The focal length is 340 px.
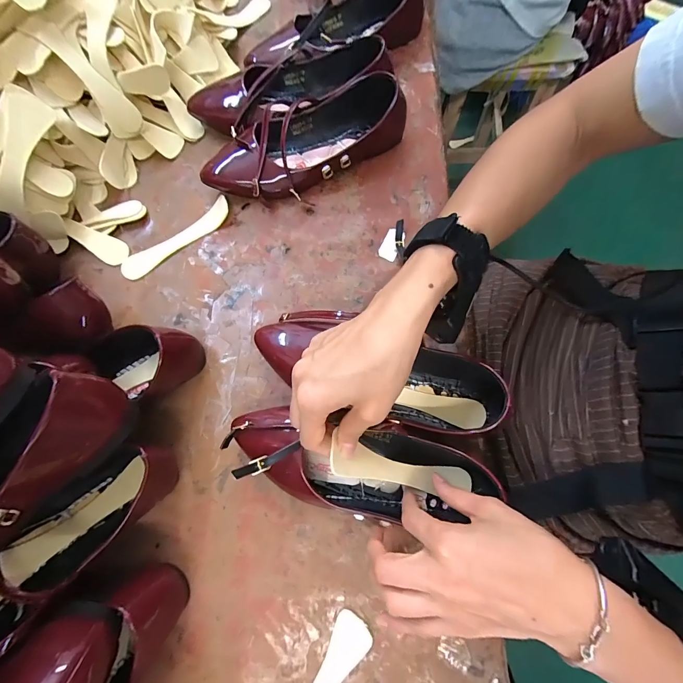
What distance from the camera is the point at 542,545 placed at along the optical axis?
221 mm

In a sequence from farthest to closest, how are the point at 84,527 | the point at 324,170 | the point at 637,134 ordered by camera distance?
1. the point at 324,170
2. the point at 84,527
3. the point at 637,134

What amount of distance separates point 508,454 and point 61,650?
406 mm

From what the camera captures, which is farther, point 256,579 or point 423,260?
point 256,579

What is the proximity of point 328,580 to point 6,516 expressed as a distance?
0.248 metres

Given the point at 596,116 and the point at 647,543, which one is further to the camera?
the point at 647,543

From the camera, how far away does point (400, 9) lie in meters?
0.425

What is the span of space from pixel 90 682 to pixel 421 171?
1.755 ft

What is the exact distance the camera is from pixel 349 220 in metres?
0.406

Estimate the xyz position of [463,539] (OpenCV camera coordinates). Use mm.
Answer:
(80, 130, 226)

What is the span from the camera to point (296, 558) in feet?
1.038

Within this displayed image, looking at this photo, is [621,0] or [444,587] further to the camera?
[621,0]

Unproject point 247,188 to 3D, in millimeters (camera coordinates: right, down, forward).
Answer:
(-109, -179, 402)

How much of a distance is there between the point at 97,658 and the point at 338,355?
0.257 meters

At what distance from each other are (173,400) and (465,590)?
12.07 inches

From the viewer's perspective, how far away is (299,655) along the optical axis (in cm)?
30.1

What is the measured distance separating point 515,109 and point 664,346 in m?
0.760

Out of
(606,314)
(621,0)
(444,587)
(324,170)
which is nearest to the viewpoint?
(444,587)

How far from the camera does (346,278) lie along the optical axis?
38.7 cm

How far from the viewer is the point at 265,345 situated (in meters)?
0.349

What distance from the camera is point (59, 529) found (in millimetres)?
292

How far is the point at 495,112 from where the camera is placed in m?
1.030

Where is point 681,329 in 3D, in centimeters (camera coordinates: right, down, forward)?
(28.3, -1.0, 28.7)
